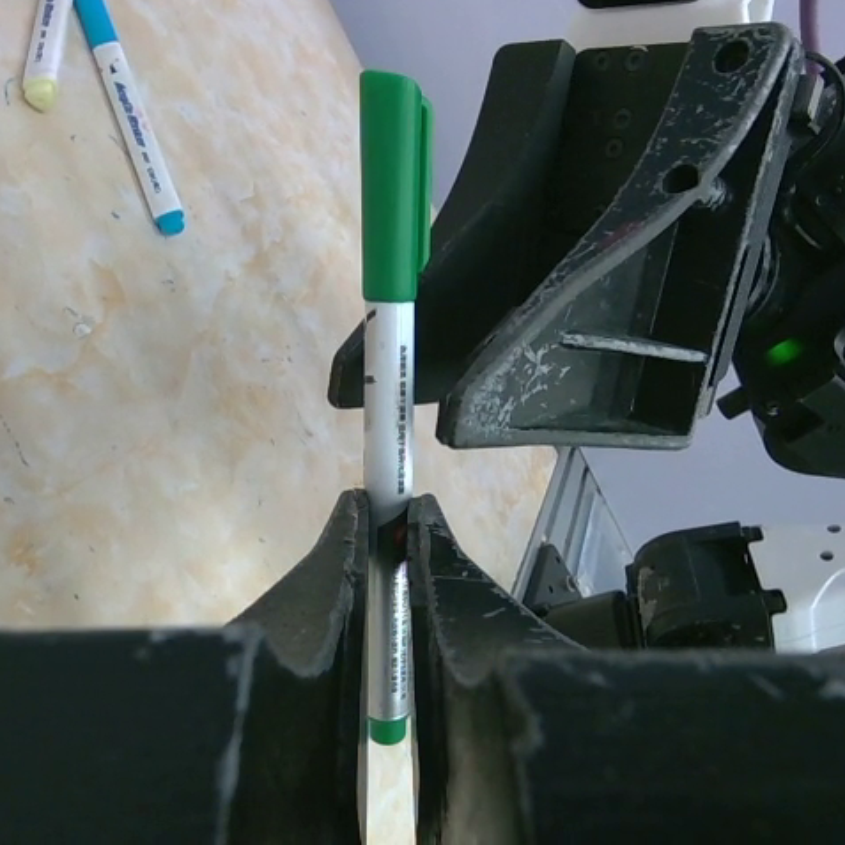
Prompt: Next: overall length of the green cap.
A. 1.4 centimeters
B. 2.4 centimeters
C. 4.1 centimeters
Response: C

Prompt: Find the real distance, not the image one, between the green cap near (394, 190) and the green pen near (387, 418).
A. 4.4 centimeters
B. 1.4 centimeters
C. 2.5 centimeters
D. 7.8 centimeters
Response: A

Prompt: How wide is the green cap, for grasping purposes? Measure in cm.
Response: 1.3 centimeters

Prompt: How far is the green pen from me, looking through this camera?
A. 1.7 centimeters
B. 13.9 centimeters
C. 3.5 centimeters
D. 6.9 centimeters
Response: B

